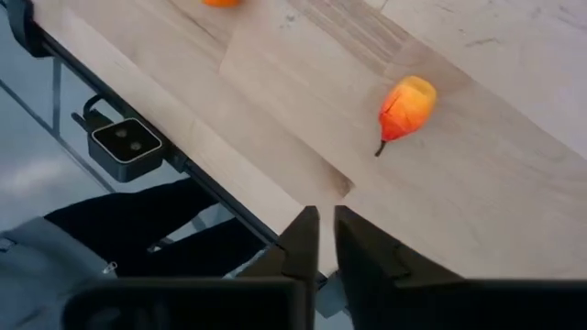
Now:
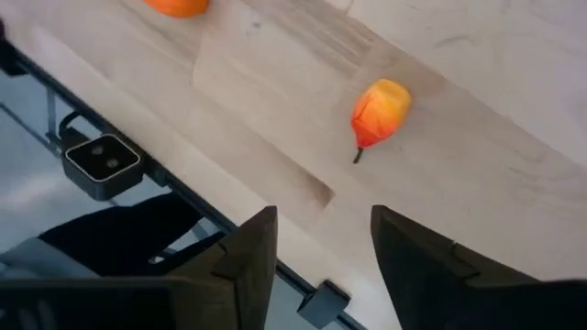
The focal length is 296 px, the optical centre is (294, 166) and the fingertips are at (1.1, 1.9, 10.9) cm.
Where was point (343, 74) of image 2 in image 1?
[373, 69]
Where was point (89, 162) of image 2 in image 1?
[113, 144]
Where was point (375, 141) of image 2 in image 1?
[400, 135]
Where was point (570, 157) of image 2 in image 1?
out of view
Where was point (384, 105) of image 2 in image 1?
[413, 101]
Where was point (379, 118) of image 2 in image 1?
[407, 113]
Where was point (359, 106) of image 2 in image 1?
[388, 101]
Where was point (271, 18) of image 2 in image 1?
[306, 13]
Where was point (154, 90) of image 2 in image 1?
[181, 77]
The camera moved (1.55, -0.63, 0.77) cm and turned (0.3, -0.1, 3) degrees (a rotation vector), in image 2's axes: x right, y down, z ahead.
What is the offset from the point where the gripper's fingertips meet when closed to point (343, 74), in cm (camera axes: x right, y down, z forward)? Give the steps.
Same point in image 1: (373, 69)
Lens distortion: small
Without the rotation = (373, 69) rotated by (-0.3, 0.1, -3) degrees = (368, 67)
Disparity in x = 368 - 343 = 25 px
Pixels from centre = 368 - 294 = 74 px
Depth = (focal length · move right - pixels from centre · move ahead) / disparity = (296 · 1.55 - 74 · 0.77) / 25 = (458.8 - 56.98) / 25 = 401.82 / 25 = 16.1 cm
Right of the camera = (x - centre x) · depth / focal length = (343 - 294) · 16.1 / 296 = 2.7 cm
Down from the camera = (y - centre y) · depth / focal length = (74 - 166) · 16.1 / 296 = -5.0 cm
Offset = (right, down, depth) - fingertips = (2.7, -5.0, 16.1) - (1.1, 1.9, 10.9) = (1.6, -6.9, 5.2) cm
Between the fingers? no
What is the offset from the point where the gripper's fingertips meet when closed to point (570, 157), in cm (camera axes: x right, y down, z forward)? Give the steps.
Same point in image 1: out of view, so can't triangulate
Depth by eye ≈ 13.1 cm
Right of the camera ≈ 12.4 cm
Down from the camera ≈ -0.4 cm
Offset = (right, down, depth) - fingertips = (12.4, -0.4, 13.1) - (1.1, 1.9, 10.9) = (11.3, -2.3, 2.2) cm
Between the fingers? no
